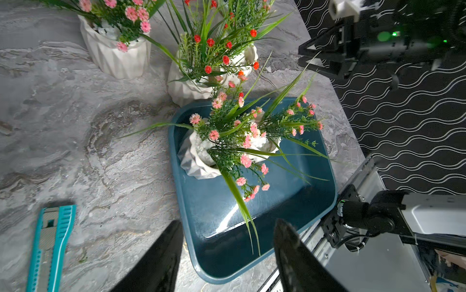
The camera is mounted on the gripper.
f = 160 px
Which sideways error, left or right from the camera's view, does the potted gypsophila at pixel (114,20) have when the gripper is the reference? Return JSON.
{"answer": "left"}
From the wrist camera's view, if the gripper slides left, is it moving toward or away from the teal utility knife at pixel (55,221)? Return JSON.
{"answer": "toward"}
